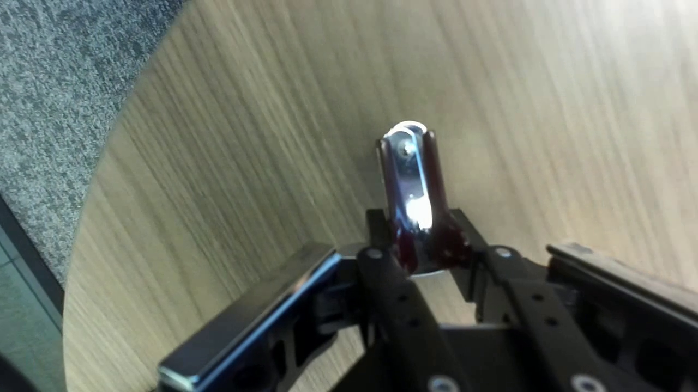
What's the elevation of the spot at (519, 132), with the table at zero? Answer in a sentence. Its height is 0.0 inches.
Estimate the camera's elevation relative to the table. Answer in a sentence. The camera is at 7.1 inches.
